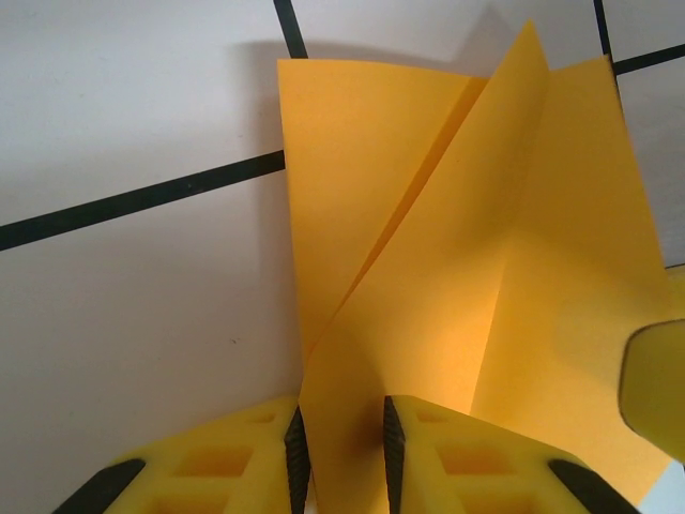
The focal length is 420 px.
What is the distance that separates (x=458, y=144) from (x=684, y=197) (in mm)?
104

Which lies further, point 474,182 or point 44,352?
point 474,182

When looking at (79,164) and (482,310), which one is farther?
(482,310)

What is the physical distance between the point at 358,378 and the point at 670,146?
0.137 meters

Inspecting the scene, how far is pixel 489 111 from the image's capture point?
104 millimetres

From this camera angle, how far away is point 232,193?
8.6 cm

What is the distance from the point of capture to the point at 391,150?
0.093 meters

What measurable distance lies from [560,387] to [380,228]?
76 mm

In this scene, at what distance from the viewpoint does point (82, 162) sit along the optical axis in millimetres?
76

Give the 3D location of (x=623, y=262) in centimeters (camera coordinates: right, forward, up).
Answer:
(8.9, 13.1, -0.1)

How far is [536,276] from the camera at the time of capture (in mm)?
117

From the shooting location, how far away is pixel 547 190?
0.385ft

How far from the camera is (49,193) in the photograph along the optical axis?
0.242 feet

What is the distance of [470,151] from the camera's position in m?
0.102

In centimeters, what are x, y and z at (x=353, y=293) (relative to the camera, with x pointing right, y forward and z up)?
(0.3, 9.1, -0.7)

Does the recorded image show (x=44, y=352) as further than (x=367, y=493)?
No

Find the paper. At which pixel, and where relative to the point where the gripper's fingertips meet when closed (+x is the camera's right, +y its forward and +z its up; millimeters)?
(471, 268), offset (31, 12, 32)
